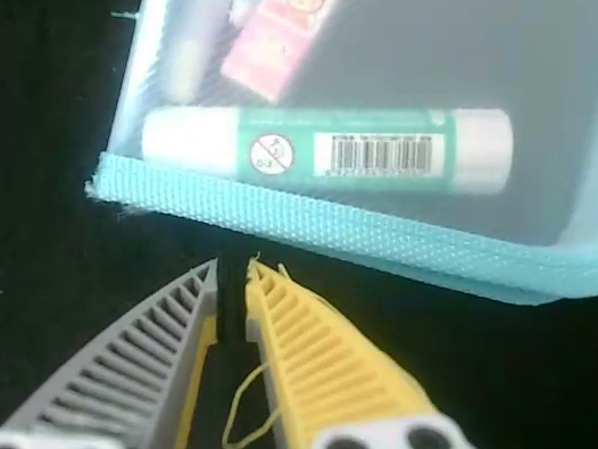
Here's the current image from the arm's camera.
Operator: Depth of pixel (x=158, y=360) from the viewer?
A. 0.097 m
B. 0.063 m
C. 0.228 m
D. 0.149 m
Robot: A.
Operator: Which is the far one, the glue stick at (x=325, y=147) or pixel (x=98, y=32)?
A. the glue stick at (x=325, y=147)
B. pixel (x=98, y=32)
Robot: B.
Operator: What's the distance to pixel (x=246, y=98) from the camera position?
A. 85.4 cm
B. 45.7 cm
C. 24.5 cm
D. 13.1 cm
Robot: D.
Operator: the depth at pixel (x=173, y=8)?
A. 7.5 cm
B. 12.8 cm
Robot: B.
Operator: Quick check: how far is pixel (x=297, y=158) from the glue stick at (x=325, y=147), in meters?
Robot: 0.007 m
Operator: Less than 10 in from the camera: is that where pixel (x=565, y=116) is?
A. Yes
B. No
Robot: A.
